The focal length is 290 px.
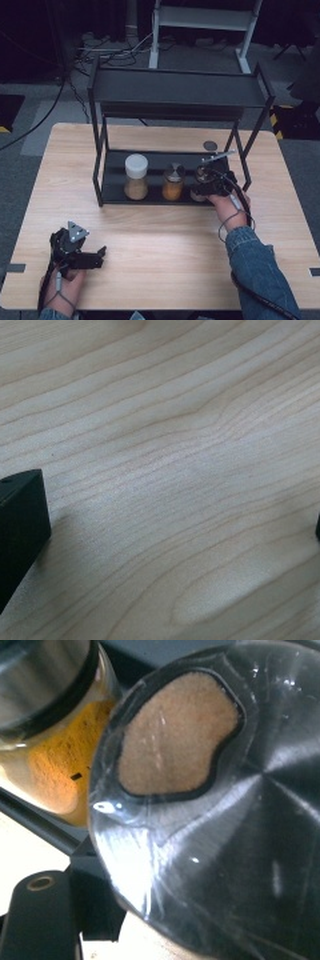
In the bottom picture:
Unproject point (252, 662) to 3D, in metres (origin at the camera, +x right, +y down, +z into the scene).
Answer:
(0.027, -0.041, 0.082)

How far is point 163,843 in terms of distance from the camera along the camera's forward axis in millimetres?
72

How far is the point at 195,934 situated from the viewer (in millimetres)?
63

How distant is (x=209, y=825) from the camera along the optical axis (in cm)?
7.1

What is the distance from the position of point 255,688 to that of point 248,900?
2.27 inches

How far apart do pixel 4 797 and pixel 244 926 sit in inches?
7.49

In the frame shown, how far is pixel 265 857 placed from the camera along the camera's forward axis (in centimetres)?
6.6

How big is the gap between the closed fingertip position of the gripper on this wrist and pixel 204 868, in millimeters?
45

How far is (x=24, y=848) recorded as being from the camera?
199mm

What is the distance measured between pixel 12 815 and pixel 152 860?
161 millimetres

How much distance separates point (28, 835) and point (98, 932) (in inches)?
5.51

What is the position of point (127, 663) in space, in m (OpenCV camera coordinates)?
(-0.025, -0.107, 0.231)

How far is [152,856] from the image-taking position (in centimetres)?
7.1

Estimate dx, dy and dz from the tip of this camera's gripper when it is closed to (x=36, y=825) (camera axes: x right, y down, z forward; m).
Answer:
(-0.102, 0.010, 0.086)

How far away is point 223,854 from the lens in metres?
0.068

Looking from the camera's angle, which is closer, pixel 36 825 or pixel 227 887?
pixel 227 887

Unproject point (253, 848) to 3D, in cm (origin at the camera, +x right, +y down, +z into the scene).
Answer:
(2.3, 1.2, 6.8)

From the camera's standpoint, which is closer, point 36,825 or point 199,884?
point 199,884

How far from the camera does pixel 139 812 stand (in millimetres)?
75

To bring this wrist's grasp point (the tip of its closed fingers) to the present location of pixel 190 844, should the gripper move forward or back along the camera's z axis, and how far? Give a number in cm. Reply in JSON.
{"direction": "back", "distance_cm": 4.0}

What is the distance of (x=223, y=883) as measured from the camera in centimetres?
6.6

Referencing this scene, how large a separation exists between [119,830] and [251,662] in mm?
61

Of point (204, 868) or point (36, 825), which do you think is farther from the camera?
point (36, 825)

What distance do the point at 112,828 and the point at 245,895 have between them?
0.036 metres
